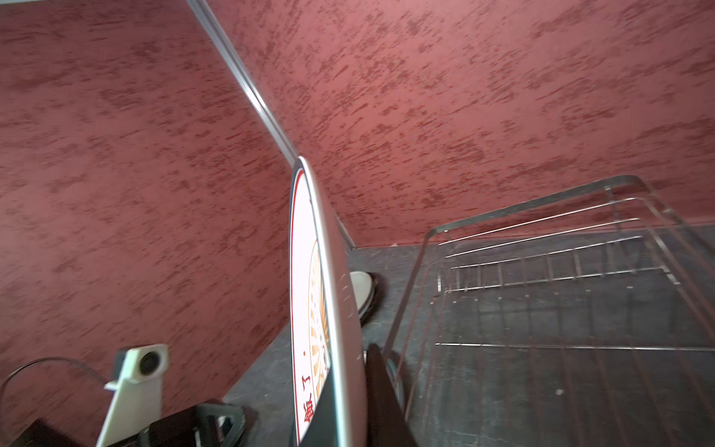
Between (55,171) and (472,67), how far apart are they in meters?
0.87

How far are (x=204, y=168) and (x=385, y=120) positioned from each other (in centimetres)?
53.3

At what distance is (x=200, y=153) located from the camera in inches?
28.72

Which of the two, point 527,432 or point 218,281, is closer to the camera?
point 527,432

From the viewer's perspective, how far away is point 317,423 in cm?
6.1

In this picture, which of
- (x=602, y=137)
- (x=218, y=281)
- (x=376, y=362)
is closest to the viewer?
(x=376, y=362)

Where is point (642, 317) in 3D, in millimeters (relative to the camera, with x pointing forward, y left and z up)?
(301, -349, -113)

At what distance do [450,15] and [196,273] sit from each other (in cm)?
79.2

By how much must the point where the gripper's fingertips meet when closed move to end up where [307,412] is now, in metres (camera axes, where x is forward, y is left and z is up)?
(0.076, 0.030, -0.073)

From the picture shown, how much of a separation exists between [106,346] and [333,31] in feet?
2.72

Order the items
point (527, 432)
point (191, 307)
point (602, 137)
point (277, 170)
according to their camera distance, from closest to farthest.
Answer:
point (527, 432) < point (602, 137) < point (191, 307) < point (277, 170)

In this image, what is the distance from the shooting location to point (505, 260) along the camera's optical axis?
48.6 centimetres

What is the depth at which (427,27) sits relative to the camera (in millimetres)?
438

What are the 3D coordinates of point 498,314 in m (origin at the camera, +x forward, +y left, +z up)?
(0.408, -0.236, -0.148)

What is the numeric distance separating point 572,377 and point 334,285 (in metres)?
0.38

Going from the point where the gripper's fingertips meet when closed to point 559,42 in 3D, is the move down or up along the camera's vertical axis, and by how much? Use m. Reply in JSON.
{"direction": "up", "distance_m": 0.281}

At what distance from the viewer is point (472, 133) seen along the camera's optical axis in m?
0.49

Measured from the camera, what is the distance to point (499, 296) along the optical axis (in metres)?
0.43

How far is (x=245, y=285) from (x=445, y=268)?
57.6 centimetres

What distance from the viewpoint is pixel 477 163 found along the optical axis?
0.52m

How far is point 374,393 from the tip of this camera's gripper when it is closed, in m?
0.03

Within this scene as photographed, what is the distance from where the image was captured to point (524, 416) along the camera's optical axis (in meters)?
0.29

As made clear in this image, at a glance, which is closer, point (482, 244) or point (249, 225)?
point (482, 244)

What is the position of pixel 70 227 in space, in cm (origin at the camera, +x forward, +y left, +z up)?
(55.1, 62.1, -2.0)

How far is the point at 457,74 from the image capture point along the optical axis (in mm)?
450

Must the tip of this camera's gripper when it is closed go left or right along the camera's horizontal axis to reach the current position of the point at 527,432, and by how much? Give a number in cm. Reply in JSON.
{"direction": "right", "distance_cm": 19.3}

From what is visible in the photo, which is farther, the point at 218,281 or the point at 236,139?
the point at 236,139
